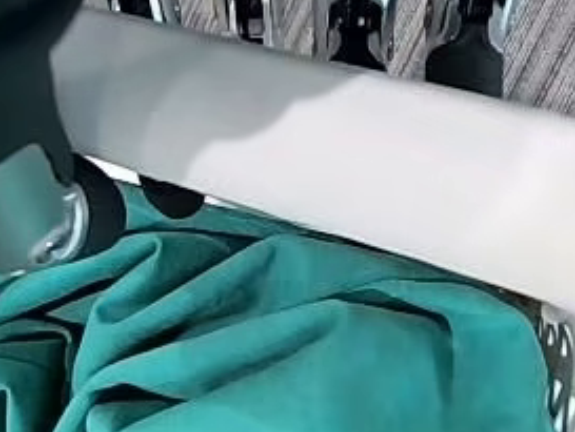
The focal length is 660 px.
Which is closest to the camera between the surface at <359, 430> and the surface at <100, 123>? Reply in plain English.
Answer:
For the surface at <359, 430> versus the surface at <100, 123>, closer to the camera is the surface at <100, 123>.
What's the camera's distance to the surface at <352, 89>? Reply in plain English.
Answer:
Measured from the camera, the surface at <352, 89> is 0.079 m away.
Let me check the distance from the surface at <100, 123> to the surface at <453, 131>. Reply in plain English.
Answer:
The vector from the surface at <100, 123> to the surface at <453, 131> has a length of 0.046 m.
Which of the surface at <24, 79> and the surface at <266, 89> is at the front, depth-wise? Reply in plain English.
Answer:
In the depth comparison of the surface at <24, 79> and the surface at <266, 89>, the closer one is the surface at <24, 79>.
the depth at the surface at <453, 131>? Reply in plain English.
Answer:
In camera coordinates, the surface at <453, 131> has a depth of 0.076 m.
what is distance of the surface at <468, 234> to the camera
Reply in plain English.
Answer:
Measured from the camera, the surface at <468, 234> is 0.079 m away.
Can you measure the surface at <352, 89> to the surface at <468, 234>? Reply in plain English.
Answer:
The distance separating the surface at <352, 89> and the surface at <468, 234> is roughly 0.022 m.
